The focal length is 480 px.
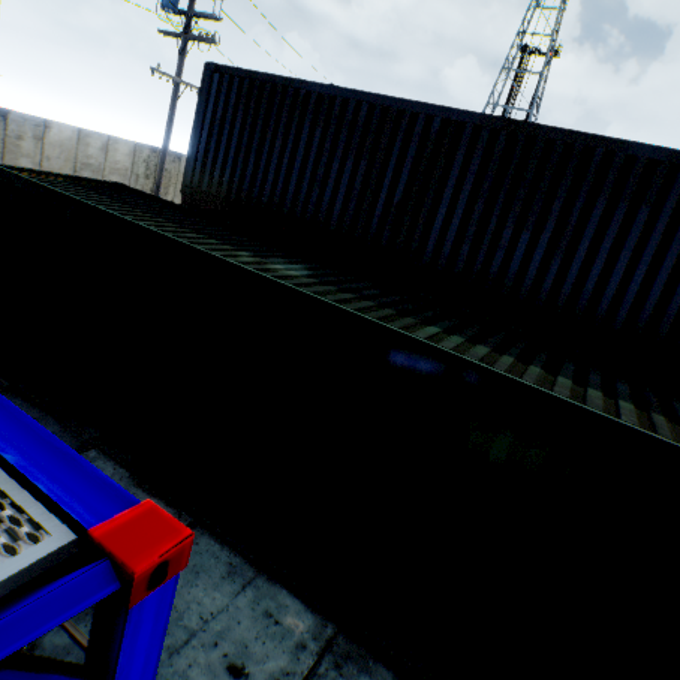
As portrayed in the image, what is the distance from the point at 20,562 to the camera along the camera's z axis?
1370mm

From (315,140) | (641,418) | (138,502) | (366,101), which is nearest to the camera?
(138,502)

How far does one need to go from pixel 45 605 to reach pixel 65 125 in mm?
19693

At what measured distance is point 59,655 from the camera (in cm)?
411

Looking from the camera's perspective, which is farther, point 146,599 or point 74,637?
point 74,637

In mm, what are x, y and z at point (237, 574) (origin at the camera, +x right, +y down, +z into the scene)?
(-1097, 2485, 5335)

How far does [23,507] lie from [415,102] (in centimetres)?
870

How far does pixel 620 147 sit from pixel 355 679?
769cm

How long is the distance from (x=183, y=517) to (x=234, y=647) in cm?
173

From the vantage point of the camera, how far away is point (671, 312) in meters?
7.12

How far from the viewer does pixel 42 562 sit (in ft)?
4.64

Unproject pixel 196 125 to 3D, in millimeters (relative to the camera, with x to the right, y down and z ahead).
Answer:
(-3297, -4998, 10762)

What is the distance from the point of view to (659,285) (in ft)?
23.4

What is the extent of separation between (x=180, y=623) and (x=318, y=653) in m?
1.32

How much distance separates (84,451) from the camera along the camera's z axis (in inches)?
255

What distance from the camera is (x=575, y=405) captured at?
4045mm

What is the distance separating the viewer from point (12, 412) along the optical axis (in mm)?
1913

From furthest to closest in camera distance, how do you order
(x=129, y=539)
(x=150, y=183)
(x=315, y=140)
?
(x=150, y=183) → (x=315, y=140) → (x=129, y=539)

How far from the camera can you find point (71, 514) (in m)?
1.53

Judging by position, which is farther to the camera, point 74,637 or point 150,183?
point 150,183

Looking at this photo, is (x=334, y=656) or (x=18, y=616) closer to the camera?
(x=18, y=616)

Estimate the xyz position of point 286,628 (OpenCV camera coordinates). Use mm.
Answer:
(-518, 2797, 4906)

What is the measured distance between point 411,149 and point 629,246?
399cm
